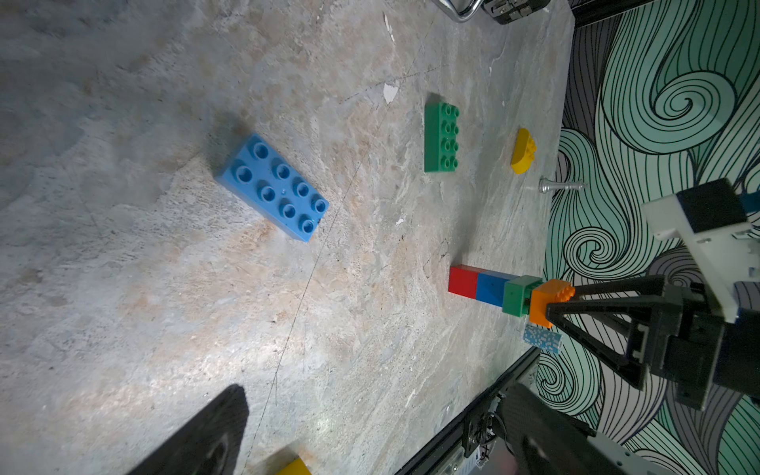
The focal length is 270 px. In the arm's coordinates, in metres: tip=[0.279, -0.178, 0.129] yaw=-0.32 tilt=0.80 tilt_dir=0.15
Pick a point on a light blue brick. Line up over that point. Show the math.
Light blue brick: at (257, 175)
Going straight down, the gripper lands at: (255, 303)
Gap right in the picture ≈ -0.001 m
Gap up in the picture ≈ 0.079 m
Picture right, in the arm's axes = (cos(yaw), sin(yaw)) = (cos(-0.32), sin(-0.32)) = (0.949, -0.315)
Picture up, in the arm's axes = (-sin(yaw), cos(yaw)) = (0.315, 0.949)
Move = gap right × picture right + gap up × picture up = -0.001 × (0.949, -0.315) + 0.079 × (0.315, 0.949) = (0.024, 0.075) m
New position = tip + move = (0.279, -0.178) + (0.024, 0.075) = (0.303, -0.103) m
Length of the move = √(0.024² + 0.075²) = 0.079 m
Already lined up (within 0.02 m)? 0.079 ≥ 0.02, so no
